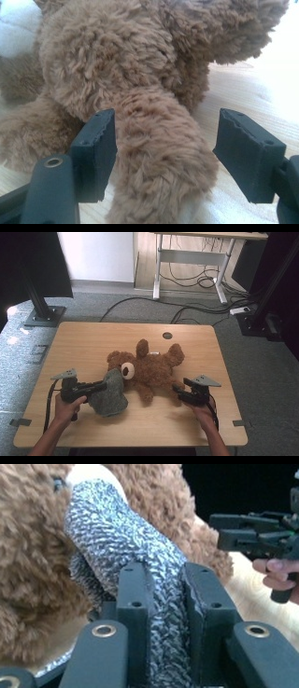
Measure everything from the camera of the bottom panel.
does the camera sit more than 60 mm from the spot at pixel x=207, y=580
yes
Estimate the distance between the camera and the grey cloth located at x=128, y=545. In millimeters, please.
around 108 mm
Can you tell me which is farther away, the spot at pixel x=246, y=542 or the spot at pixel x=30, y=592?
the spot at pixel x=246, y=542
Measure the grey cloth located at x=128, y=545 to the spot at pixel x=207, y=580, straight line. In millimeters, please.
around 32 mm
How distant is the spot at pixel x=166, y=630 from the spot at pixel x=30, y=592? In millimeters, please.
around 103 mm
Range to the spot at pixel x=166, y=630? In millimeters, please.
around 95 mm
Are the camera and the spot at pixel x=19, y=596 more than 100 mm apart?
yes
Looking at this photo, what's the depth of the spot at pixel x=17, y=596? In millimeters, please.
around 165 mm
